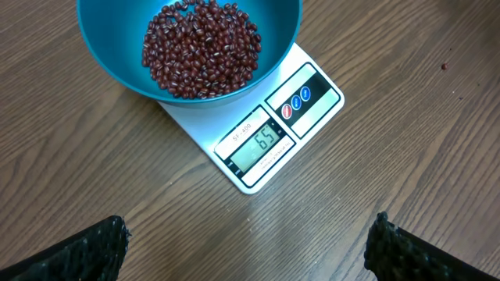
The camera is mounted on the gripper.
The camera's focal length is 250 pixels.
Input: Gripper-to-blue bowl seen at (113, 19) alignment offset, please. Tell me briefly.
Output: The offset is 4.6 inches left and 2.8 inches up.
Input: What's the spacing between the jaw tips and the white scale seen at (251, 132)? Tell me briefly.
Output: My estimate: 6.6 inches.
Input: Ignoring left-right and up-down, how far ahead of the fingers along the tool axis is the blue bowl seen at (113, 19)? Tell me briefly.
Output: Around 6.5 inches to go.
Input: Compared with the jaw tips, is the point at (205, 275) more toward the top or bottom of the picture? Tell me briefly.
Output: The point at (205, 275) is closer to the bottom edge than the jaw tips.
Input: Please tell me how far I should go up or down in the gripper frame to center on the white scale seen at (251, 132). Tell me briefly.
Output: It's 1.3 inches down.
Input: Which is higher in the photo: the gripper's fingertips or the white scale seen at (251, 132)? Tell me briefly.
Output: The white scale seen at (251, 132) is higher in the photo.
